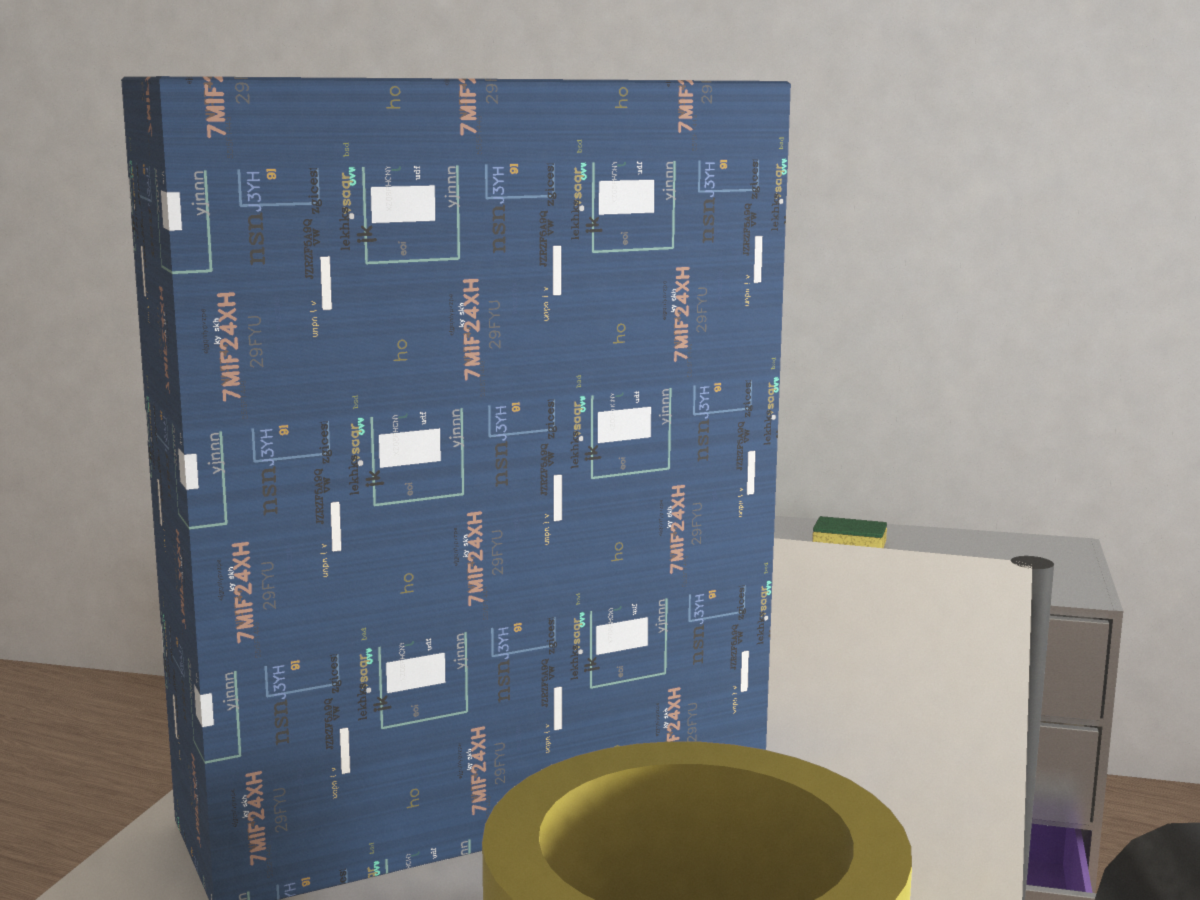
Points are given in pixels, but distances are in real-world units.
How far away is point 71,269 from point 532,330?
10.308 feet

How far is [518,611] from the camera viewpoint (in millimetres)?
423

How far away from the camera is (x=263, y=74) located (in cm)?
307.8

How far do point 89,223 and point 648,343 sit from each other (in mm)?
3097

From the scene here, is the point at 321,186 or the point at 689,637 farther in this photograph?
the point at 689,637

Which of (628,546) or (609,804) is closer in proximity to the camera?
(609,804)

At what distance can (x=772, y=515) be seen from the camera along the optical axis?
456 millimetres

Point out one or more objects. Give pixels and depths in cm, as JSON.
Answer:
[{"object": "box", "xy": [449, 444], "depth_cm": 40.2}]

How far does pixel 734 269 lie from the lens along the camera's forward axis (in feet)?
1.411

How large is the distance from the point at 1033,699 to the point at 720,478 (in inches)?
13.41

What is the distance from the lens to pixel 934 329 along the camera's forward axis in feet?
9.480

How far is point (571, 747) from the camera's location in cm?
44.2

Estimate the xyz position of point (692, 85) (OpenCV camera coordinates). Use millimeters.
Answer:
(26, -103, 410)

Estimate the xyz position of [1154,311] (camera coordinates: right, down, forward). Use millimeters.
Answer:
(1067, -267, 2788)

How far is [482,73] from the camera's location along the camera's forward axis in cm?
297.2

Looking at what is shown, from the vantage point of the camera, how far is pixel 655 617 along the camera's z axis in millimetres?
445

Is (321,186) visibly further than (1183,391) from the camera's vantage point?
No

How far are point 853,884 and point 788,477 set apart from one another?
272.0cm
